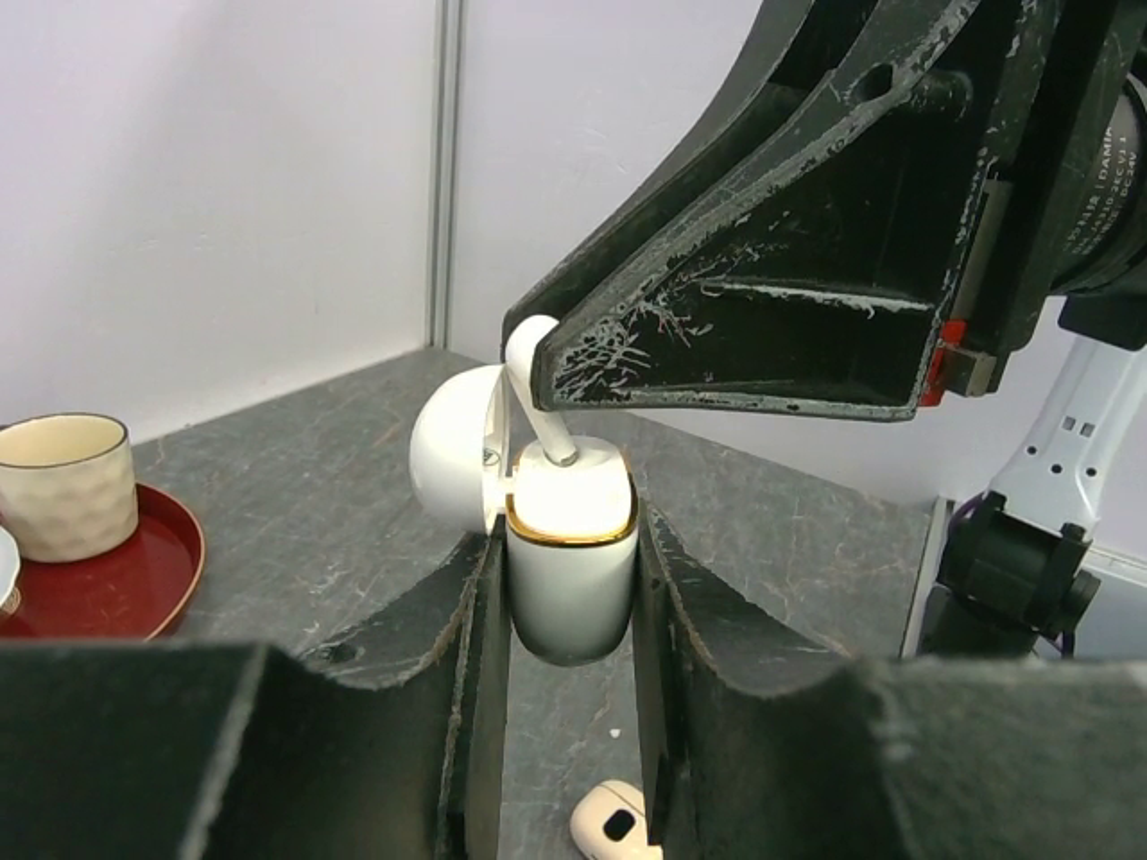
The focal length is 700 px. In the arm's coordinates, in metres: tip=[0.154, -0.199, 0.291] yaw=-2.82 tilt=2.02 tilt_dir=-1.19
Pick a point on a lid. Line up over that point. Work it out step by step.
Lid: pixel (459, 439)
Where the gripper would land: (575, 521)
Error right in the image ~ -0.025 m
Error up in the image ~ -0.008 m (measured parallel to the ground, though from here the point appears above the landing spot)
Image right, in the arm's axes = (cos(yaw), sin(yaw)) = (cos(-2.82), sin(-2.82)) = (-0.949, -0.316)
Image up, in the arm's axes = (-sin(yaw), cos(yaw)) = (0.316, -0.949)
Move = error right * image right + error up * image up = -0.025 * (-0.949, -0.316) + (-0.008) * (0.316, -0.949) = (0.021, 0.015) m
New position = tip + move = (0.154, -0.199) + (0.021, 0.015) = (0.175, -0.184) m
Length of the move = sqrt(0.021**2 + 0.015**2) = 0.026 m
Lined up to begin with (within 0.02 m)? 0.026 >= 0.02, so no
